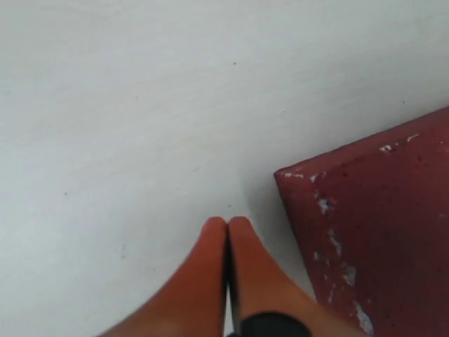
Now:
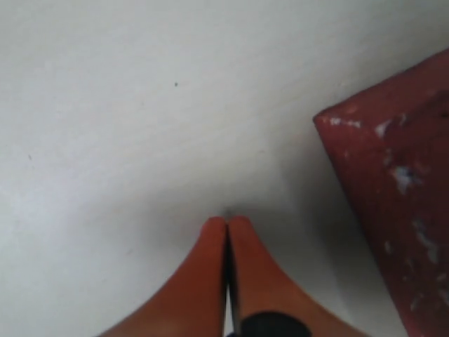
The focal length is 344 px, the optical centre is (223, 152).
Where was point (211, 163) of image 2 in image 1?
[258, 120]
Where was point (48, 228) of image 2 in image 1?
[150, 151]
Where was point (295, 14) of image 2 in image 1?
[312, 38]
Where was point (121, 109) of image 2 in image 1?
[206, 79]
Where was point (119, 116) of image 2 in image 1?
[205, 84]
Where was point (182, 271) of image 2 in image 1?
on the gripper
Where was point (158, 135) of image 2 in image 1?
[228, 99]
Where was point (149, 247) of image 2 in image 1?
[215, 172]
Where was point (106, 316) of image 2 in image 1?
[180, 218]
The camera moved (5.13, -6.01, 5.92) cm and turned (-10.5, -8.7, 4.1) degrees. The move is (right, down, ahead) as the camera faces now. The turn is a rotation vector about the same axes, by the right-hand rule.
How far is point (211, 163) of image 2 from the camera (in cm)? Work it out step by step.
Same point in image 1: (258, 120)
Lens distortion: small
Corrected for the turn = (258, 120) rotated by (10.5, 8.7, -4.1) degrees = (309, 48)
Disparity in y = 48 − 163 = -115 px
Pixels from centre = 48 − 152 = -104 px
Depth = (focal length × move down − pixels from centre × move ahead) / disparity = (344 × (-6.01) − (-104) × 5.92) / (-115) = (-2067.44 − (-615.68)) / (-115) = -1451.76 / (-115) = 12.6 cm
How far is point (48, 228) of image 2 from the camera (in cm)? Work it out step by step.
Same point in image 1: (150, 151)
Lens distortion: small
Corrected for the turn = (150, 151) rotated by (10.5, 8.7, -4.1) degrees = (200, 91)
Disparity in x = 200 − 48 = 152 px
Pixels from centre = 200 − 223 = -23 px
Depth = (focal length × move right − pixels from centre × move ahead) / disparity = (344 × 5.13 − (-23) × 5.92) / 152 = (1764.72 − (-136.16)) / 152 = 1900.88 / 152 = 12.5 cm
